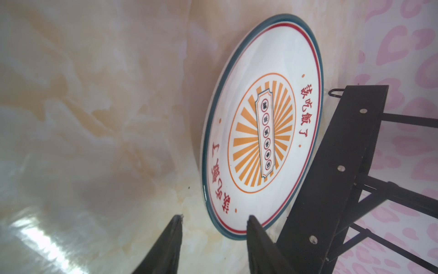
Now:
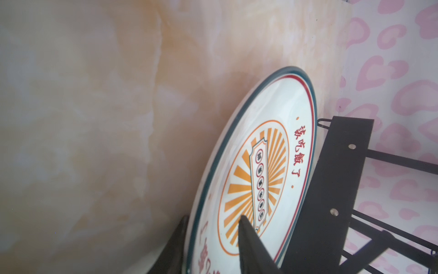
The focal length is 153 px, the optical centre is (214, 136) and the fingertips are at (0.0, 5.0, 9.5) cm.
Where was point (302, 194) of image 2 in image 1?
[309, 155]
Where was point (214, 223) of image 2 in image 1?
[225, 151]
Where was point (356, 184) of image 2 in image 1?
[368, 146]
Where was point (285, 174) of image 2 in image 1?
[292, 133]
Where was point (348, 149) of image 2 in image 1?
[359, 114]
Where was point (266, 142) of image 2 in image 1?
[271, 93]
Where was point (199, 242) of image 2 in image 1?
[211, 153]
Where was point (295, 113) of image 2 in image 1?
[301, 70]
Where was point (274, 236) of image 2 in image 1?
[280, 189]
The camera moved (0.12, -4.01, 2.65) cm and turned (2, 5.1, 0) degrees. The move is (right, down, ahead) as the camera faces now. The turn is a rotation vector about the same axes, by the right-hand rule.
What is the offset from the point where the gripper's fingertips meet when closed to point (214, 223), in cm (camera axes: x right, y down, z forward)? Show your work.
Same point in image 1: (225, 151)
Lens distortion: small
With the camera's turn undone = (225, 151) rotated by (-2, -5.1, 0) degrees = (211, 156)
Parallax in y = 156 - 223 = -67 px
Pixels from centre = 156 - 136 = 20 px
Depth = (focal length × move down - pixels from centre × move ahead) / parallax = (153 × (-4.01) - 20 × 2.65) / (-67) = (-613.53 - 53) / (-67) = -666.53 / (-67) = 9.9 cm
Right of the camera ≈ 0.1 cm
Down from the camera ≈ 5.3 cm
Offset = (right, down, depth) - fingertips = (0.1, 5.3, 9.9) - (0.0, 5.0, 9.5) = (0.1, 0.3, 0.4) cm
If I closed now, would that point be between the fingertips? yes
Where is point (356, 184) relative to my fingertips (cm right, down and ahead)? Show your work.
Same point in image 1: (368, 146)
Lens distortion: small
With the camera's turn undone = (368, 146) rotated by (-2, -5.1, 0) degrees = (343, 150)
Parallax in y = 150 - 184 = -34 px
Pixels from centre = 150 - 136 = 14 px
Depth = (focal length × move down - pixels from centre × move ahead) / parallax = (153 × (-4.01) - 14 × 2.65) / (-34) = (-613.53 - 37.1) / (-34) = -650.63 / (-34) = 19.1 cm
Right of the camera ≈ 17.9 cm
Down from the camera ≈ 5.6 cm
Offset = (right, down, depth) - fingertips = (17.9, 5.6, 19.1) - (0.0, 5.0, 9.5) = (17.9, 0.6, 9.6) cm
If I closed now, would that point be between the fingertips? no
